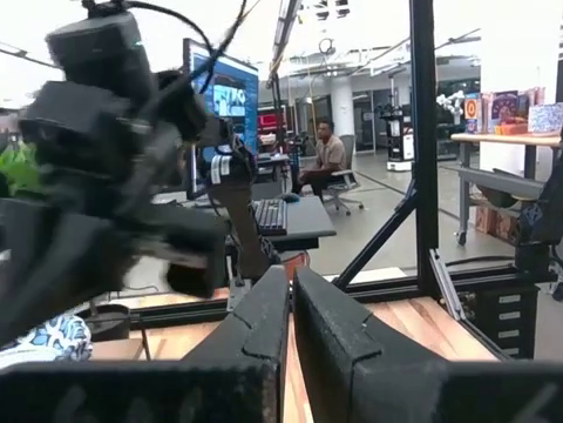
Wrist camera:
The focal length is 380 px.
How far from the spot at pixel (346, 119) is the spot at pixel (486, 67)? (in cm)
about 196 cm
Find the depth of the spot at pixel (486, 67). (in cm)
about 363 cm
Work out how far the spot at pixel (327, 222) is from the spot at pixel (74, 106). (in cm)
about 114 cm
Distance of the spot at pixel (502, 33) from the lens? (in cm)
about 356 cm
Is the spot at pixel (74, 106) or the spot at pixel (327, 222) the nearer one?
the spot at pixel (74, 106)
